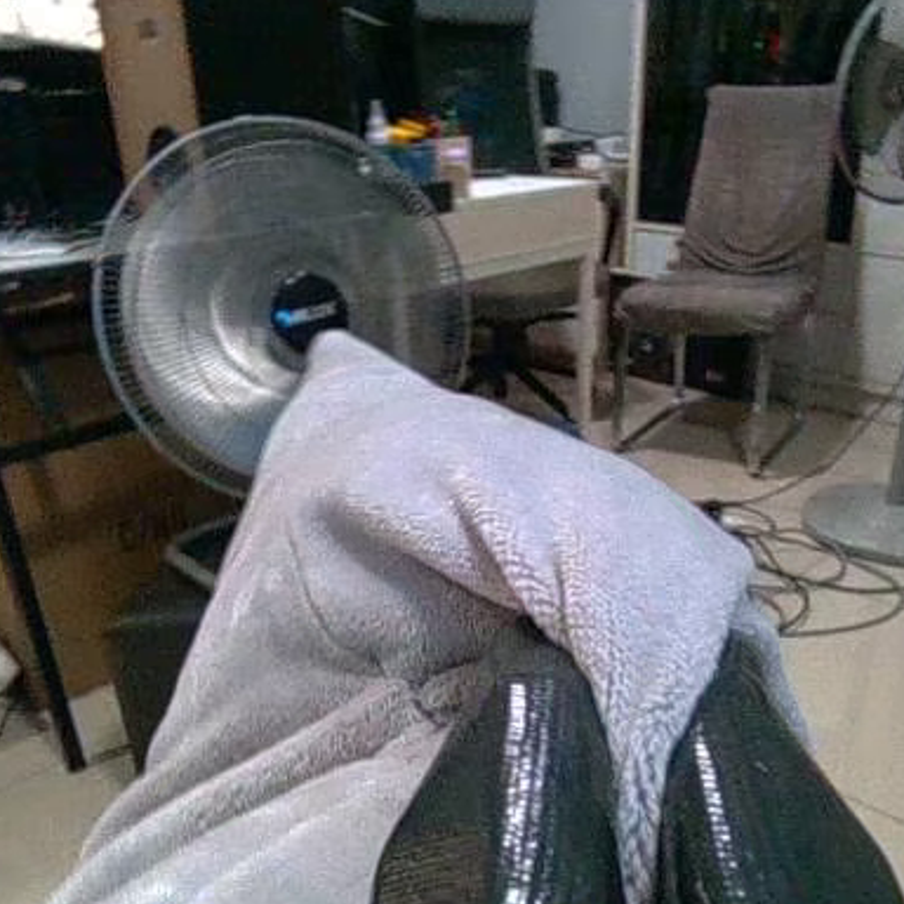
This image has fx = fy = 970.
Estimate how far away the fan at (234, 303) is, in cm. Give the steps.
Physical span ≈ 40.2 cm
Endpoints: (109, 373), (424, 199)
Apparent span = √((424 - 109)² + (373 - 199)²) = 360 px
Depth = focal length × physical span / apparent span = 970 × 40.2 / 360 = 108.3 cm
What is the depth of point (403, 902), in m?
0.061
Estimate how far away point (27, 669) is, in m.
1.285
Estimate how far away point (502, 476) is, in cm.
10.7
